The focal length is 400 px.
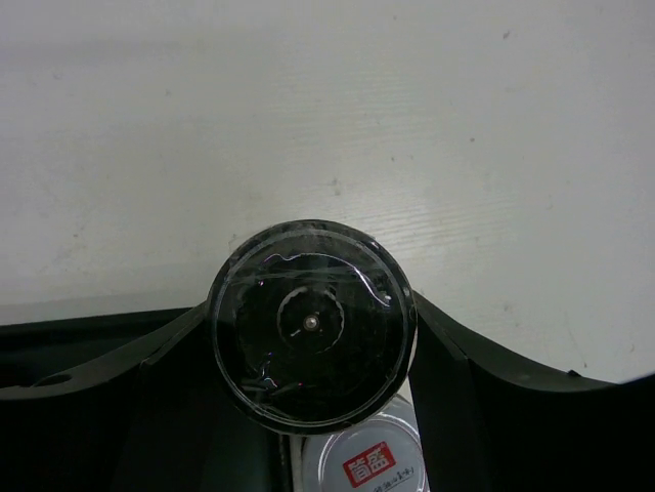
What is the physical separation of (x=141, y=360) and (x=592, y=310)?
300 millimetres

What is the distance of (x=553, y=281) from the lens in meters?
0.283

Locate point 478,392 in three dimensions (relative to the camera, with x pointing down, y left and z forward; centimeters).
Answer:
(2.6, -2.7, 7.2)

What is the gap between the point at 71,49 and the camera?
0.277 meters

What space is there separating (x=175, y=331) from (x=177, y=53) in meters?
0.249

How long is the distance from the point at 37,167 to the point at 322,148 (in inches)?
7.56

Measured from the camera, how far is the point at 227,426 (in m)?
0.255

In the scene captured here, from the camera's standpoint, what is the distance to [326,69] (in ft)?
0.952

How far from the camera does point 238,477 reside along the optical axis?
0.826 ft

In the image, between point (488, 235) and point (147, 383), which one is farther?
point (488, 235)

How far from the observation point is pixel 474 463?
75 mm

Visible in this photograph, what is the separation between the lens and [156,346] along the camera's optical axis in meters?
0.093

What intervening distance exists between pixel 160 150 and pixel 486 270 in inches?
9.44

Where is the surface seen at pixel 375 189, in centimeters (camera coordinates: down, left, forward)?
(-4.2, -3.2, 28.2)

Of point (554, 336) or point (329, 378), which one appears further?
point (554, 336)

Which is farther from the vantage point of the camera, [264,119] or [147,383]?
[264,119]

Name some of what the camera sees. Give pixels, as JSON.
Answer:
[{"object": "clear lid", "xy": [328, 359]}]

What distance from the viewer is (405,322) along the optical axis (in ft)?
0.404
